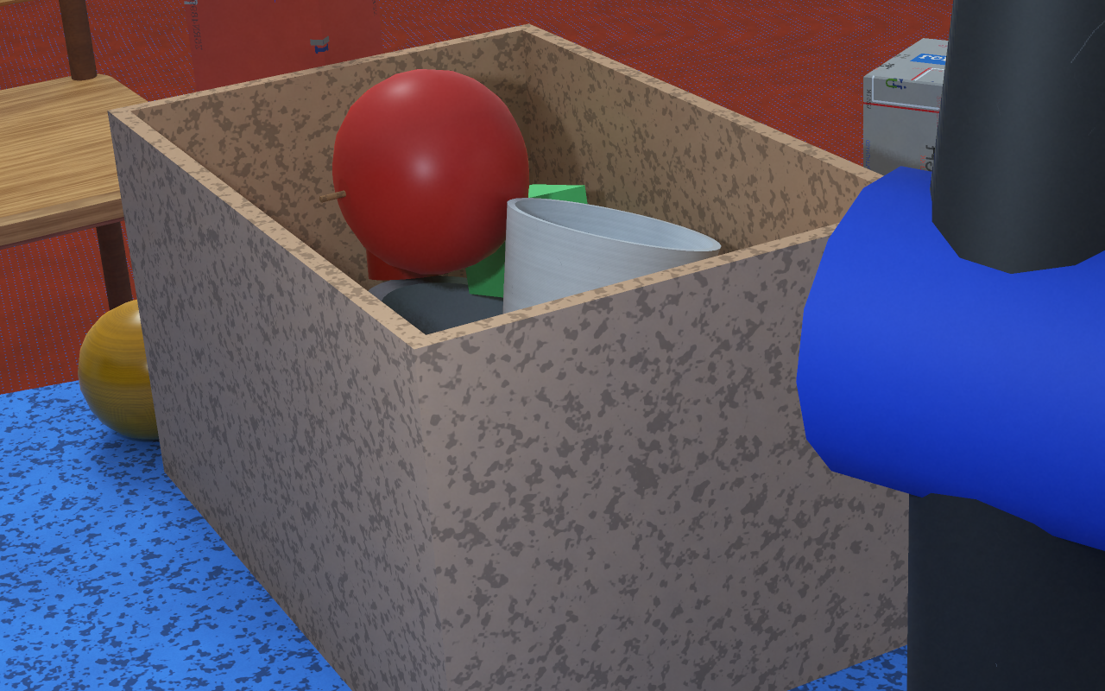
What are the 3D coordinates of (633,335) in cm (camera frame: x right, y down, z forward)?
(2.5, -0.3, 64.4)

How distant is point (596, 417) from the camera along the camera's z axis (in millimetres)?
647

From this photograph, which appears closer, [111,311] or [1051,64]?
[1051,64]

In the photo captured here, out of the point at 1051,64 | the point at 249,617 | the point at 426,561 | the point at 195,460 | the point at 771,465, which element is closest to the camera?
the point at 1051,64

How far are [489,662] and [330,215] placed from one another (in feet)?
1.004

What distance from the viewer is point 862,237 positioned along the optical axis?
0.517 meters

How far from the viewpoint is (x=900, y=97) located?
0.860 meters

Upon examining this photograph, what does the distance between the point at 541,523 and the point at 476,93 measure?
8.08 inches

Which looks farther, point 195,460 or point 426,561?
point 195,460

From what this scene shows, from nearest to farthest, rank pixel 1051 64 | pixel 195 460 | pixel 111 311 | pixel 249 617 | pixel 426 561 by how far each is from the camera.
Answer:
pixel 1051 64
pixel 426 561
pixel 249 617
pixel 195 460
pixel 111 311

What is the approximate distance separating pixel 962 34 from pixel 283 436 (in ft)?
1.097

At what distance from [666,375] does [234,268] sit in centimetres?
18.2

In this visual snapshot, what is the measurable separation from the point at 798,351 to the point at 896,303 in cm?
17.4

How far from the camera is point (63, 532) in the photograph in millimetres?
872

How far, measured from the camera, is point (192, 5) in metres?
0.908

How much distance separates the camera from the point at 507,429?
63.2 centimetres

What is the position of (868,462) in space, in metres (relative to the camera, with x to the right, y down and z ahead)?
(0.082, 0.030, 0.527)

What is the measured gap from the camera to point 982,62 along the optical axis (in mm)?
490

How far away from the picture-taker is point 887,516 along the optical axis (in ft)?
2.379

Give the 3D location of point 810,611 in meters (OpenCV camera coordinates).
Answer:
(0.091, 0.094, 0.722)

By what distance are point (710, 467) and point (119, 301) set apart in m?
1.755

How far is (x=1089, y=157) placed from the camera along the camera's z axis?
0.480 m
